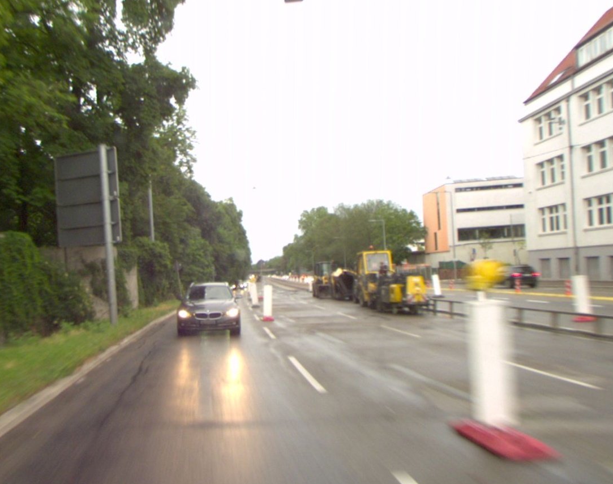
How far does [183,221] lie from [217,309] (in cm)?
4424

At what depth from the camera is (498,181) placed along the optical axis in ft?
278

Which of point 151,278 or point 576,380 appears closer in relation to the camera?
point 576,380

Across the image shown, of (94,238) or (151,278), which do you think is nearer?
(94,238)

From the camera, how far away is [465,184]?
277ft

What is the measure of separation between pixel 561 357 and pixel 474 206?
75386 mm

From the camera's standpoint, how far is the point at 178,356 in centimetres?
1046

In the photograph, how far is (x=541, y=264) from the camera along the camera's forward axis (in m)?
48.2

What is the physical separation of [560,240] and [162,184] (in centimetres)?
3621

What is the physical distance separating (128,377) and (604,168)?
40649mm

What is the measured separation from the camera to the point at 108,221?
15.3 meters

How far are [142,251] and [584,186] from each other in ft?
105

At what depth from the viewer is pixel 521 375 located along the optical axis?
31.0 ft

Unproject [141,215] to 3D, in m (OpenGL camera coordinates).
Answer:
(-13.49, 2.10, -39.46)

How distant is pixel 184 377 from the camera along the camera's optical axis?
8473 mm

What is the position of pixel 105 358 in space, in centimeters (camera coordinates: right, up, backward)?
(-419, -237, -981)

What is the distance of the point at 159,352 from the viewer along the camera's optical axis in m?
11.2

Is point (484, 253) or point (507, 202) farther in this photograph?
point (507, 202)

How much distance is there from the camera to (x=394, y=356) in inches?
445

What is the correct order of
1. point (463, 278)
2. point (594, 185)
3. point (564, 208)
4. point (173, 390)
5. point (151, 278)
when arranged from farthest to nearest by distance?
point (463, 278) → point (564, 208) → point (594, 185) → point (151, 278) → point (173, 390)

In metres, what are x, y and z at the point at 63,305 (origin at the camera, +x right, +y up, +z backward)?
(-8.95, -2.29, -17.18)

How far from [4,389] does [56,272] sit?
40.0 feet

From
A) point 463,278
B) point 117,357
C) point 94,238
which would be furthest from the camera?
point 463,278
